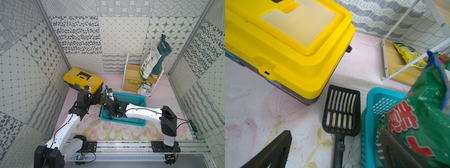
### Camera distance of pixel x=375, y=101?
I'd say 23.4 cm.

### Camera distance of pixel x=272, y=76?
I'd say 12.5 cm.

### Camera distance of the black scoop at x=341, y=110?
I'd say 27.2 cm.

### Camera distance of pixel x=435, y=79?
I'd say 9.6 cm.

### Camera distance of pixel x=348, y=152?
I'd say 23.9 cm.

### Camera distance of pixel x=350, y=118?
I'd say 27.4 cm.

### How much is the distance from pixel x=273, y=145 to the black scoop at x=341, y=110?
Somewhere around 21.0 cm.

